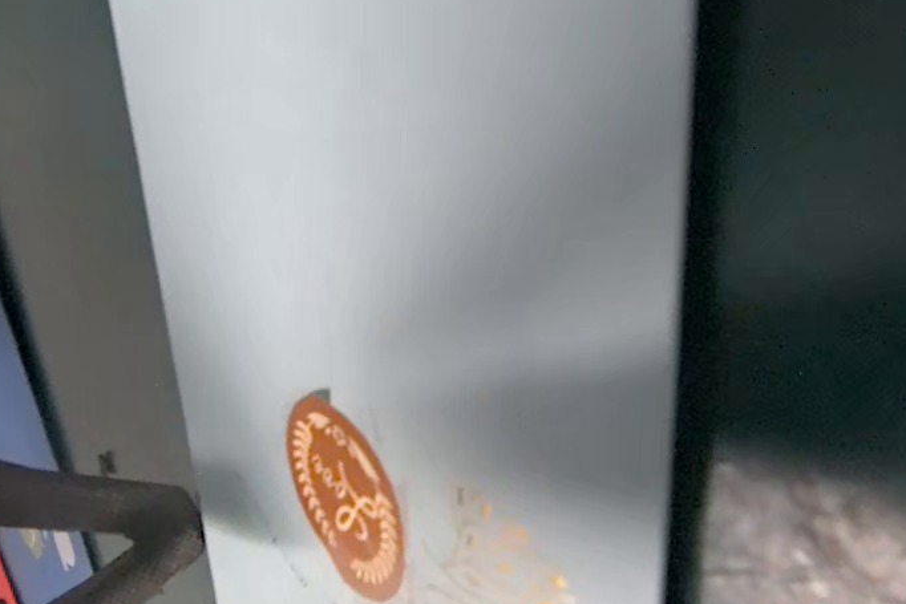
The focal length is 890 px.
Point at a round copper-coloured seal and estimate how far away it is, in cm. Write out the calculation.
Position in the image: (335, 469)
Endpoints: (299, 401), (395, 593)
Size in the image = √((395 − 299)² + (593 − 401)²) = 215 px
Real size ≈ 3.1 cm
Distance = focal length × real size / size in the image = 890 × 3.1 / 215 = 12.8 cm
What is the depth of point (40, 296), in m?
0.223
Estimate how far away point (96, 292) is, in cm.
19.3
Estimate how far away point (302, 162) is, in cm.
12.2
